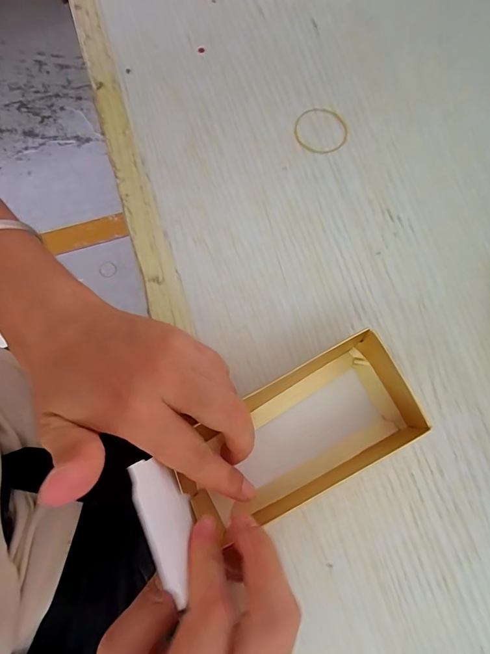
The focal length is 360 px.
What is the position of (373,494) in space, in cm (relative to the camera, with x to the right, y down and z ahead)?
(7.0, 9.1, 19.7)

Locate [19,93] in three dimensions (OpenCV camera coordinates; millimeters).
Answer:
(-681, -704, 1095)

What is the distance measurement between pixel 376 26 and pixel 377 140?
3.76 inches

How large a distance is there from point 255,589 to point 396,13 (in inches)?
14.90

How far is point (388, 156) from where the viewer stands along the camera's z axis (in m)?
0.245

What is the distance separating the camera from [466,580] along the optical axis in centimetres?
18.6

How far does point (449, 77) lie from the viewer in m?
0.263

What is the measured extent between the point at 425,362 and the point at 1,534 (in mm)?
308

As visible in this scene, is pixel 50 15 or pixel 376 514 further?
pixel 50 15

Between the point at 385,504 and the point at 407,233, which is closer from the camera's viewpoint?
the point at 385,504

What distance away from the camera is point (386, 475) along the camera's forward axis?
0.200 metres

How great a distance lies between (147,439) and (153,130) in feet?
0.665

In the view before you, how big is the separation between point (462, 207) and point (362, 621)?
0.248m

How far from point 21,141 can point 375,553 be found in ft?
4.330

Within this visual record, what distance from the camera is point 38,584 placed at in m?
0.276

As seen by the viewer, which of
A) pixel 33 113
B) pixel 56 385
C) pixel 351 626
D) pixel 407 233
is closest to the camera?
pixel 56 385

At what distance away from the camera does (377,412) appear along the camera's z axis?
202mm

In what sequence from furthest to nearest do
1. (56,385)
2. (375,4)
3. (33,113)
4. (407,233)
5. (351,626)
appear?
1. (33,113)
2. (375,4)
3. (407,233)
4. (351,626)
5. (56,385)

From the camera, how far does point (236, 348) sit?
0.694 feet

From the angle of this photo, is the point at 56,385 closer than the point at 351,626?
Yes

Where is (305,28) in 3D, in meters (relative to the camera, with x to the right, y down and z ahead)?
(0.045, -0.220, 0.268)

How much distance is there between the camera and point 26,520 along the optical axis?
0.911ft

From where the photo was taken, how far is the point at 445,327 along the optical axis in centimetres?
21.7
